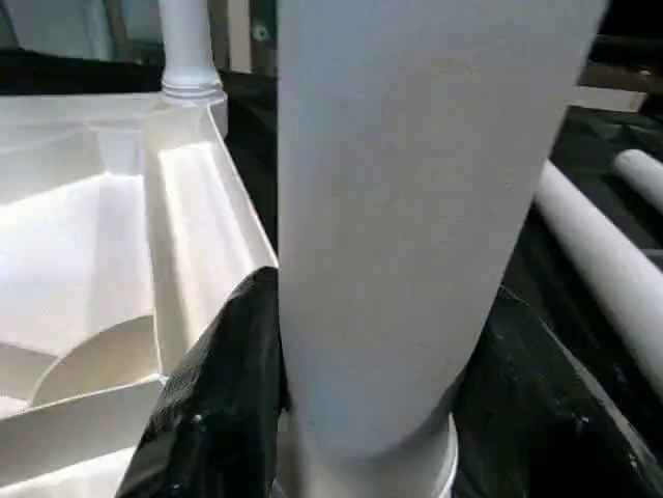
Query: From the camera, how far is the tube seen at (414,208)?
Result: 50 millimetres
Query: Between the point at (235,327) and the point at (362,108), what's the distance?
Result: 41 millimetres
Query: What's the camera depth reading for the point at (362,108)?
Result: 45 millimetres
